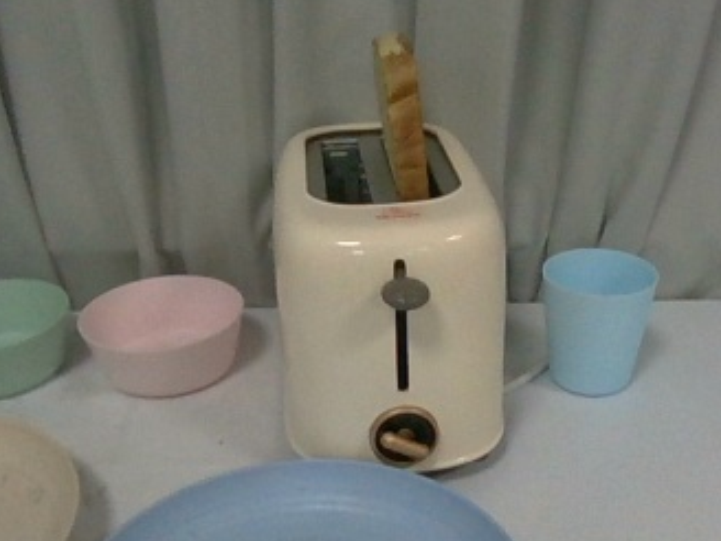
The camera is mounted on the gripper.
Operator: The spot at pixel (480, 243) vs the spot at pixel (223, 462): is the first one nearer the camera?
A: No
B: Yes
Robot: B: Yes
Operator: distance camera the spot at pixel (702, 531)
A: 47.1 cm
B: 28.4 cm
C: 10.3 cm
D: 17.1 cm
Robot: A: 47.1 cm
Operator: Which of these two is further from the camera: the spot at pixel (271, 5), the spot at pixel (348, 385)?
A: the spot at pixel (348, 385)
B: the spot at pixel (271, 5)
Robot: B: the spot at pixel (271, 5)
